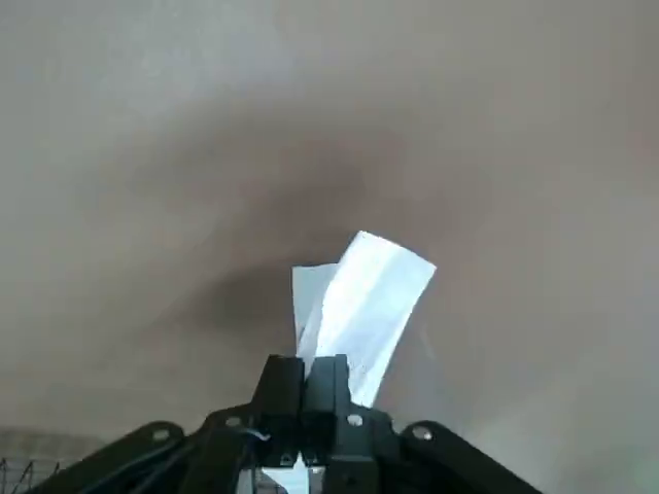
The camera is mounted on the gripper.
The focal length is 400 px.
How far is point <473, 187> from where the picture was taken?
roughly 21.9 centimeters
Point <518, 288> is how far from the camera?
roughly 25.0 centimeters
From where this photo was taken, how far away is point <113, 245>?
roughly 19.8 centimeters
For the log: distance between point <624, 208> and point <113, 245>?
roughly 29.2 centimeters
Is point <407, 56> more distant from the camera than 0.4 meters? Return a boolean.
false
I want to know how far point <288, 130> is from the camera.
roughly 19.1 centimeters
